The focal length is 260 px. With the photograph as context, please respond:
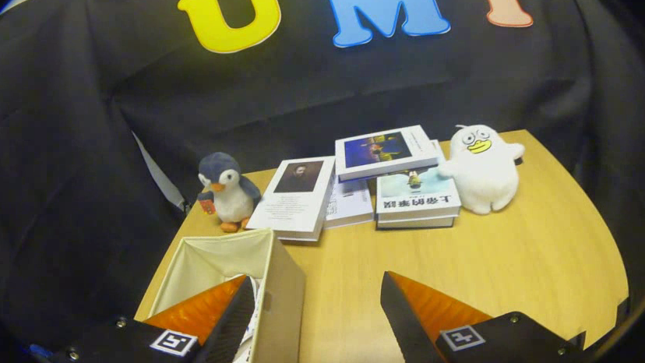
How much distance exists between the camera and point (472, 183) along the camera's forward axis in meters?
0.458

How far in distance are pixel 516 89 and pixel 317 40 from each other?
2.223 feet

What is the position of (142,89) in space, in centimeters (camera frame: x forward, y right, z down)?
(77.6, -71.7, -42.2)

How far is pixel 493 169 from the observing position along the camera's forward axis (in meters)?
0.427

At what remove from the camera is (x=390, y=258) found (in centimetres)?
47.0

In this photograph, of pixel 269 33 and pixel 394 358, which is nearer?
pixel 394 358

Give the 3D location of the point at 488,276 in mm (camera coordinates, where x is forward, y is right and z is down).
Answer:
(363, 304, 199)

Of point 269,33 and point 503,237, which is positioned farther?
point 269,33

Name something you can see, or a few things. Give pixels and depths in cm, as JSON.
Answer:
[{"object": "penguin plush", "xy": [227, 190], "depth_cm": 58.5}, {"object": "beige fabric storage box", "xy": [277, 303], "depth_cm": 32.1}, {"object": "white duck plush", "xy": [484, 167], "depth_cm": 43.8}, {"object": "wooden table", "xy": [511, 256], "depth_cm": 37.3}]

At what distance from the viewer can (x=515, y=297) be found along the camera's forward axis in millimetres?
307

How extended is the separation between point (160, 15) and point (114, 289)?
1.193 meters

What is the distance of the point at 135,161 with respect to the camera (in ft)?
2.995

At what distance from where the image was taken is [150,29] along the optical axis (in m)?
0.609

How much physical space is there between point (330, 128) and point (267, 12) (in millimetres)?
492

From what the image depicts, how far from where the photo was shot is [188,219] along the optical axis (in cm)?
76.0

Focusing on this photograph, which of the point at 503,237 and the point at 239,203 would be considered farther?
the point at 239,203

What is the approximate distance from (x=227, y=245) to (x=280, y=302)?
6.00 inches

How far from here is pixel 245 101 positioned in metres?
0.802
